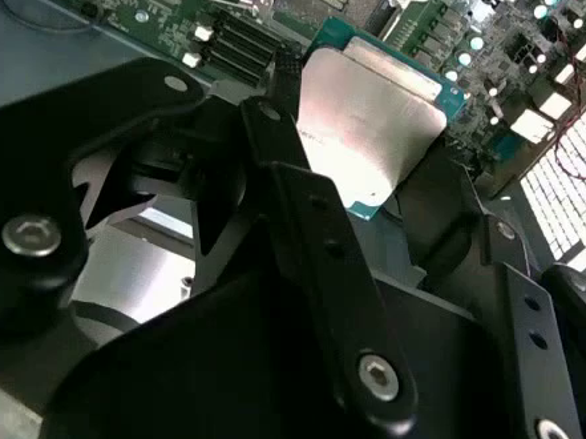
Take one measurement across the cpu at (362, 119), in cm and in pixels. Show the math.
Actual size ≈ 4.2 cm
Edges: (301, 72), (416, 161)
Size in the image = √((416 - 301)² + (161 - 72)²) = 145 px
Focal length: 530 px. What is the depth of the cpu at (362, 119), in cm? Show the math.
Distance = focal length · actual size / size in the image = 530 · 4.2 / 145 = 15.4 cm
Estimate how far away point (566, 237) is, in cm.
28.3
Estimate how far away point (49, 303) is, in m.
0.06
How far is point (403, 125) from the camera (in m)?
0.15
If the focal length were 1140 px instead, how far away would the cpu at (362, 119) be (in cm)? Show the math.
Distance = focal length · actual size / size in the image = 1140 · 4.2 / 145 = 33.0 cm
